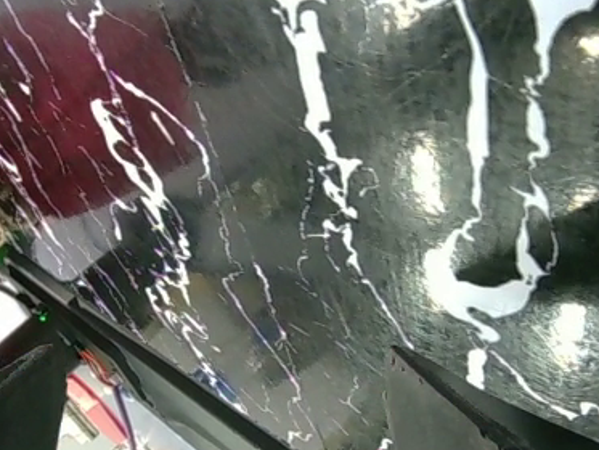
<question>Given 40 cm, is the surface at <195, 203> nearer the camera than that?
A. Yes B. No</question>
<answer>A.</answer>
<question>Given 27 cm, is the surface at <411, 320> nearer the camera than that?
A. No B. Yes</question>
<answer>B.</answer>
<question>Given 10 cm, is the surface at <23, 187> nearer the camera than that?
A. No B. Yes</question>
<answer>A.</answer>
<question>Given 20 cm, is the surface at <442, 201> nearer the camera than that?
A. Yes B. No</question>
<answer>A.</answer>
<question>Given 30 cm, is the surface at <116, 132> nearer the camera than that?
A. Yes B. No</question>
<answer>A.</answer>
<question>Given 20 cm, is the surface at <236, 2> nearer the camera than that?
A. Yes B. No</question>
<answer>A.</answer>
